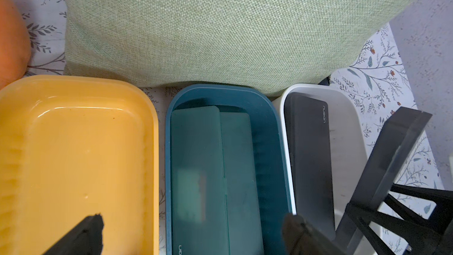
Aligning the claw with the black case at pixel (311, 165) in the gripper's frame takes 17 cm to the right and 11 cm down.
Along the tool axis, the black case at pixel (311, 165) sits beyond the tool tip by 17 cm.
